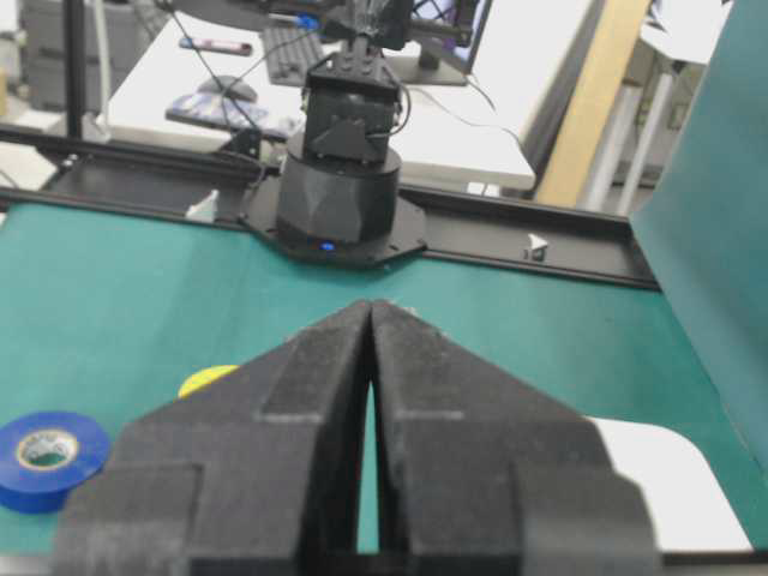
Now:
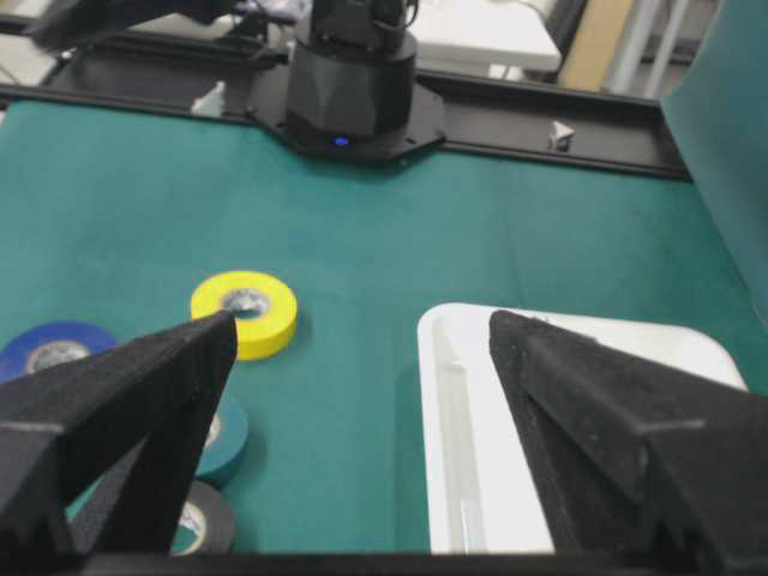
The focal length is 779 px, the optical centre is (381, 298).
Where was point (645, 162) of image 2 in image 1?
[616, 273]
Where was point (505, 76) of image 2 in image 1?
[484, 192]
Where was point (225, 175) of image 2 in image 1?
[215, 277]
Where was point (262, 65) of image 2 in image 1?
[253, 177]
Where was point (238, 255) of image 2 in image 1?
[226, 351]
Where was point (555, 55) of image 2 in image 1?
[530, 176]
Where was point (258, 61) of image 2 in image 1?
[250, 173]
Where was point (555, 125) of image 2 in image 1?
[530, 237]
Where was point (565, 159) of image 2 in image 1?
[541, 268]
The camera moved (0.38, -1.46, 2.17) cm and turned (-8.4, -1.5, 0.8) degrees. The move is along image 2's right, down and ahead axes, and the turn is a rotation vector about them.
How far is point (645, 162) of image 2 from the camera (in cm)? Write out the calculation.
Same point in image 1: (616, 273)
Lens distortion: small
With the camera's turn undone = (616, 273) rotated by (8.4, 1.5, -0.8) degrees = (641, 153)
Disparity in y = 153 − 162 = -9 px, too small to triangulate
Depth ≈ 83.4 cm
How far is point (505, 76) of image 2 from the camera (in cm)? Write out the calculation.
Same point in image 1: (484, 192)
Lens distortion: small
With the camera's turn undone = (484, 192) rotated by (8.4, 1.5, -0.8) degrees = (506, 70)
Disparity in y = 70 − 76 = -6 px, too small to triangulate
Depth ≈ 138.1 cm
